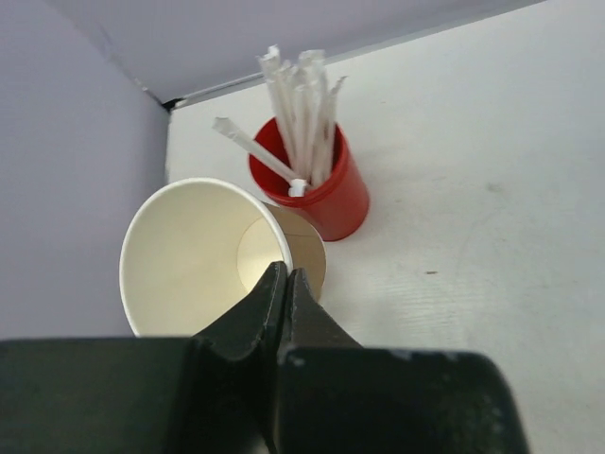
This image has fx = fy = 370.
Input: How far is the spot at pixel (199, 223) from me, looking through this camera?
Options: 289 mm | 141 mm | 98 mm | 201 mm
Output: 201 mm
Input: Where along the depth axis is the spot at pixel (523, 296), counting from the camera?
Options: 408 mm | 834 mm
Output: 408 mm
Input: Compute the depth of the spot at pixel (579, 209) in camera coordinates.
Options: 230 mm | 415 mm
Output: 415 mm
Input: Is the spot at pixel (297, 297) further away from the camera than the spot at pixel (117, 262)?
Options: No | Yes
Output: No
